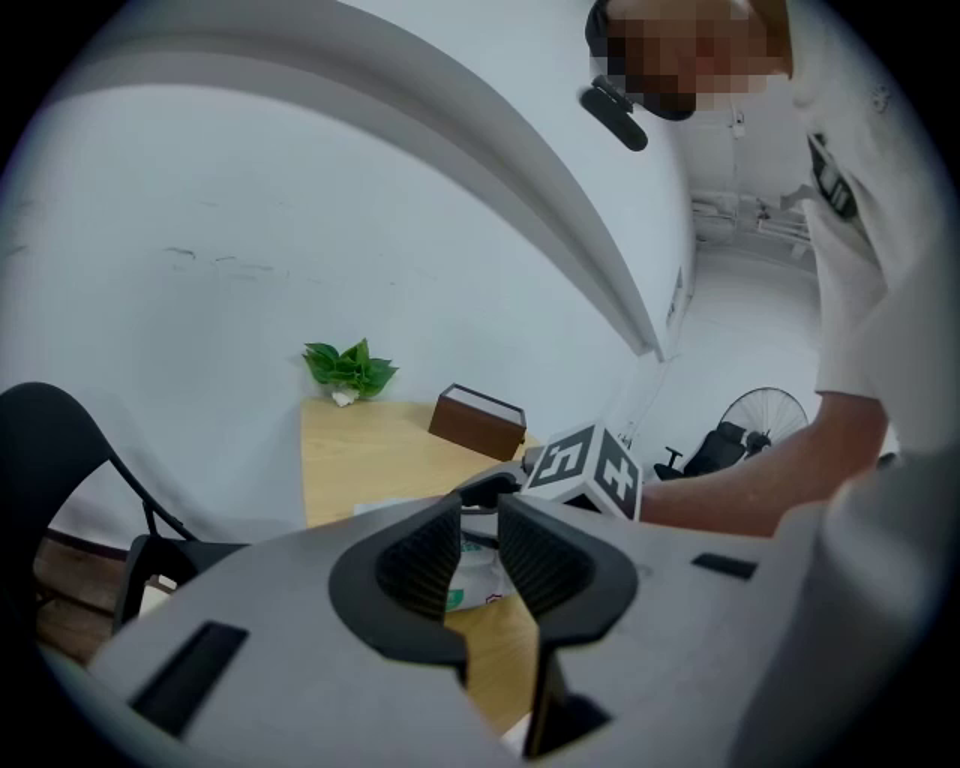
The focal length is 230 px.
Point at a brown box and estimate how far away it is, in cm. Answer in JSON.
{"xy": [471, 420], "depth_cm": 49.0}
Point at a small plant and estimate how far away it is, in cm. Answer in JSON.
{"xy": [351, 374], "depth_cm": 43.8}
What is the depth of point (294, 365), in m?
0.424
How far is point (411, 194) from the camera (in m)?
0.427
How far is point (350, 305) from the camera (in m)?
0.455
